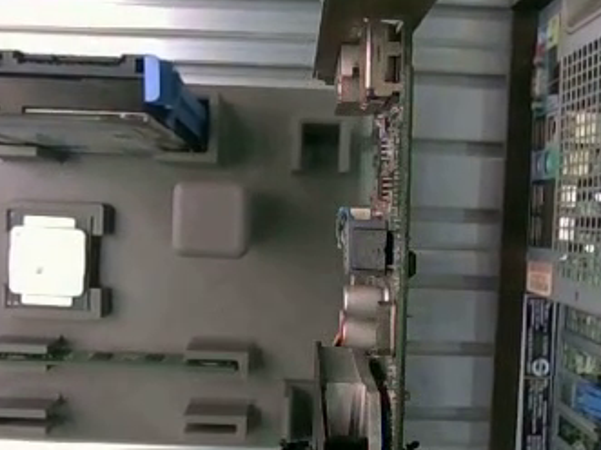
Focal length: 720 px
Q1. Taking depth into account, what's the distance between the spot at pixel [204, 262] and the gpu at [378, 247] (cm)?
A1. Best guess: 27.9 centimetres.

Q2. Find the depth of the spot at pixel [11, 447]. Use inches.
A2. Roughly 16.5 inches.

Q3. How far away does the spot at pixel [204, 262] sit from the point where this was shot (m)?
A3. Looks like 0.414 metres.

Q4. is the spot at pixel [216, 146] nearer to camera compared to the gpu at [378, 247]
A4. no

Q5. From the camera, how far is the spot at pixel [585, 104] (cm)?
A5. Its depth is about 33.1 centimetres.

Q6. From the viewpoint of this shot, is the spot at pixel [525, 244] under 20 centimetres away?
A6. no

